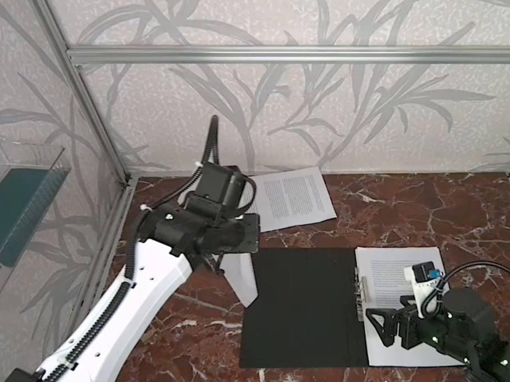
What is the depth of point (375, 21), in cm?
93.0
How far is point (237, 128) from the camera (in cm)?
115.4
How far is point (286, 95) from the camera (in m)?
1.074
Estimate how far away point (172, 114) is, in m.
1.114
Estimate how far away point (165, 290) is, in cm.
49.2
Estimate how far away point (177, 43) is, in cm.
95.7
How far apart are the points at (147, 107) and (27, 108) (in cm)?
28.9
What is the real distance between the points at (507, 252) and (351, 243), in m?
0.402
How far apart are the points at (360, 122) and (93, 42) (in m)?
0.685
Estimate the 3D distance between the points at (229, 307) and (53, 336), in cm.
40.4
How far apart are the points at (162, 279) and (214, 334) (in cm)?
49.0
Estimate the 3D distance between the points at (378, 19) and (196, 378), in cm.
87.6
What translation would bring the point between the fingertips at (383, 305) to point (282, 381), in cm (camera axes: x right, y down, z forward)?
-20.0, 16.7, 4.3
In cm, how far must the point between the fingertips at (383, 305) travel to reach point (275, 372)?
27.3
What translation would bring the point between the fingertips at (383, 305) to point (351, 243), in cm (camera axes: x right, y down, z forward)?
-3.0, -10.2, 27.9
